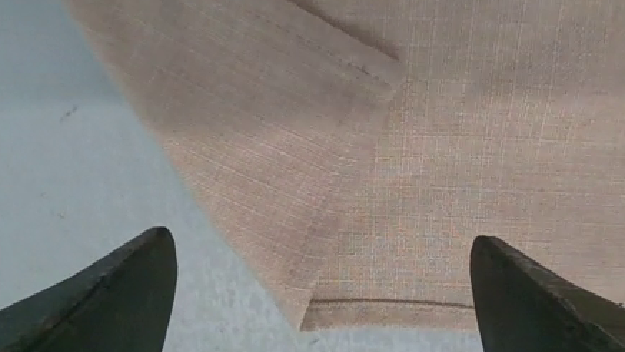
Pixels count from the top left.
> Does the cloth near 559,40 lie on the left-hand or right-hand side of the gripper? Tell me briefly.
To grasp the cloth near 559,40, the jaws have to slide right.
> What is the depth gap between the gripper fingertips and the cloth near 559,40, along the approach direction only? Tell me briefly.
Looking down the gripper's axis, the fingertips are behind the cloth near 559,40 by 66 mm.
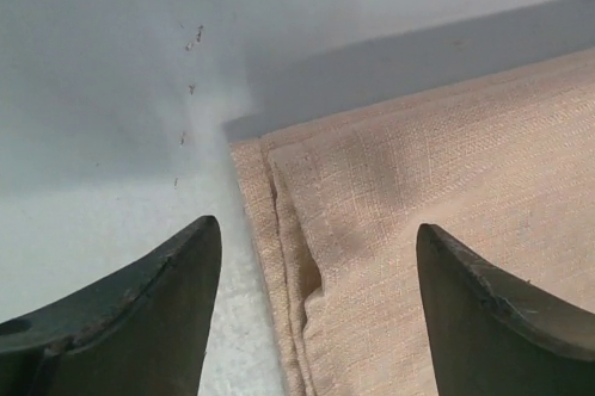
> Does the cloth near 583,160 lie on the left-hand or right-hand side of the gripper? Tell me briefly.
To grasp the cloth near 583,160, the jaws have to slide right.
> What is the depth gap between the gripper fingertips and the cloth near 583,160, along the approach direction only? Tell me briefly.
Looking down the gripper's axis, the fingertips are behind the cloth near 583,160 by 56 mm.
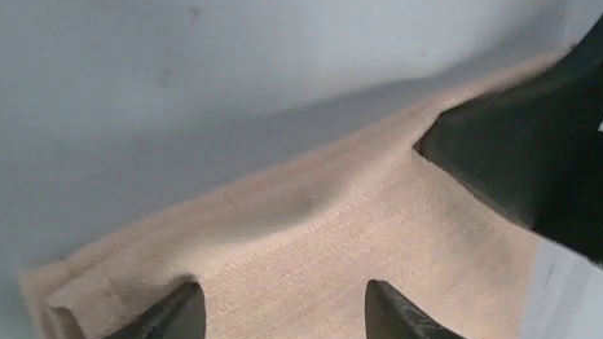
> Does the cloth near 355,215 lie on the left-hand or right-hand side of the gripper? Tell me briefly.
To grasp the cloth near 355,215, the jaws have to slide right.
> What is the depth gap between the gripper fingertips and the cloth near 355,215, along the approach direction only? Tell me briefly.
Looking down the gripper's axis, the fingertips are behind the cloth near 355,215 by 42 mm.
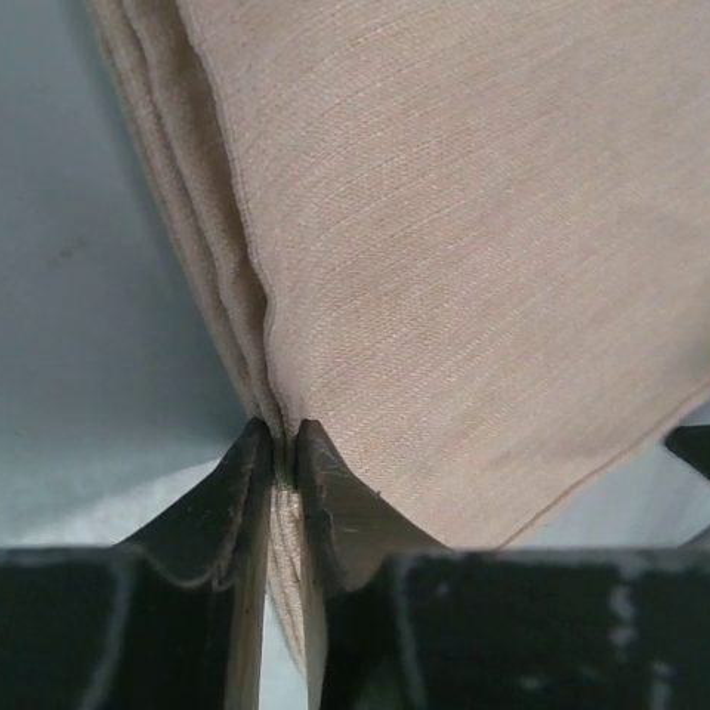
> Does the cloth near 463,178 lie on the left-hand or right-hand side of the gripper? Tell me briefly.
To grasp the cloth near 463,178, the jaws have to slide right.
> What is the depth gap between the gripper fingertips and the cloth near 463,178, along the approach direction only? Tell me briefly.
Looking down the gripper's axis, the fingertips are behind the cloth near 463,178 by 48 mm.
